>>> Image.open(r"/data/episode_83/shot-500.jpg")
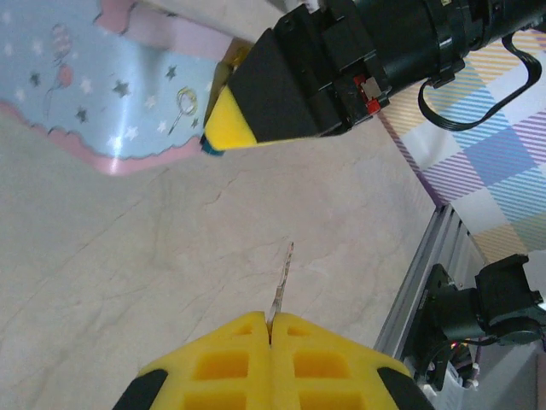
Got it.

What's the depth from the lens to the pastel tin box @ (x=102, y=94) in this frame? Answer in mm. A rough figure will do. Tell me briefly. Maybe 146 millimeters.
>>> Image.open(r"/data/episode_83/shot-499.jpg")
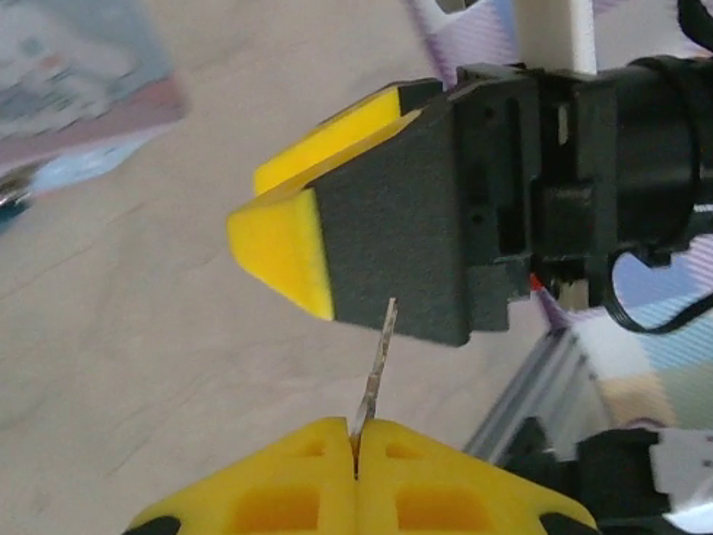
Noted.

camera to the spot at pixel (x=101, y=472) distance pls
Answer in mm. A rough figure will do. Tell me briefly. Roughly 279 millimeters from the viewpoint.
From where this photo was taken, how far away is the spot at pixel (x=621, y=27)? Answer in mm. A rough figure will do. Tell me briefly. Maybe 647 millimeters.
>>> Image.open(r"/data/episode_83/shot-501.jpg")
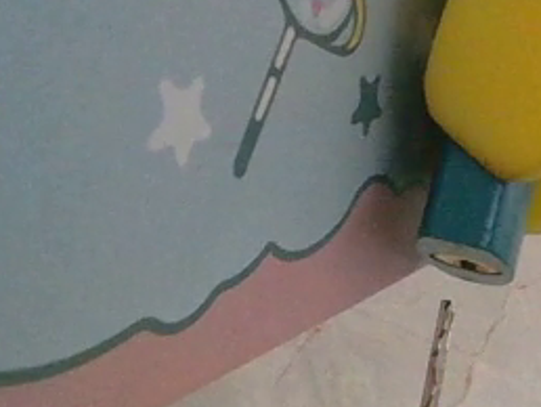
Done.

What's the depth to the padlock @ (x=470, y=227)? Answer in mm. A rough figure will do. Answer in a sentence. It's about 84 millimeters away.
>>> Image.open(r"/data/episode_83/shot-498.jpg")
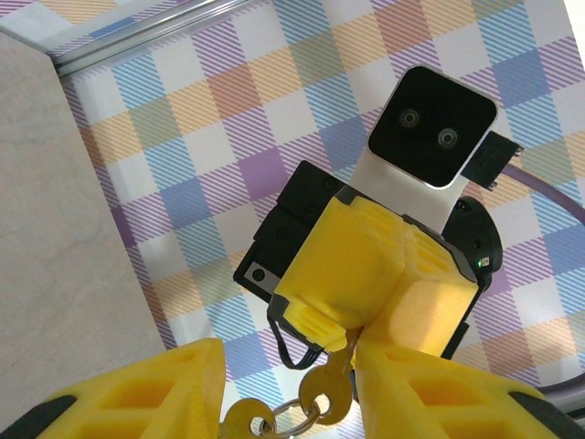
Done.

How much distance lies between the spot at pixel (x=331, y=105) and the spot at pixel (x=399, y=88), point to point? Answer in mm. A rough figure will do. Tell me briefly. Estimated: 589 millimeters.
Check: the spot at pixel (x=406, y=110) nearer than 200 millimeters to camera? Yes.
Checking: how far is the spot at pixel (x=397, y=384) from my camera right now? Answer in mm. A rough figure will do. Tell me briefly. 66 millimeters.
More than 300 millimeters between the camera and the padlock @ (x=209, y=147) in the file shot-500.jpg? No.
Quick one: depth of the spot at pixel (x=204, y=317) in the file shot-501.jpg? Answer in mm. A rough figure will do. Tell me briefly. About 74 millimeters from the camera.
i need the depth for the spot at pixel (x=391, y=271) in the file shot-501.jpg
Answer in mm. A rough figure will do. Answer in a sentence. I'd estimate 100 millimeters.
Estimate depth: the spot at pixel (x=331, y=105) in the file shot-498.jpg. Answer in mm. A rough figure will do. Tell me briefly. Approximately 714 millimeters.
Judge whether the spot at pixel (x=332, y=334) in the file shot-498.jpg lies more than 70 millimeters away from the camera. Yes.
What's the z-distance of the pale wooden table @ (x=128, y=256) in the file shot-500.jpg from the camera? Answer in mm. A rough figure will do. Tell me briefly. Approximately 246 millimeters.
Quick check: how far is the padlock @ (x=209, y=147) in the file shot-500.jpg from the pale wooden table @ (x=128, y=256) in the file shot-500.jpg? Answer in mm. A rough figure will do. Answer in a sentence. I'd say 106 millimeters.
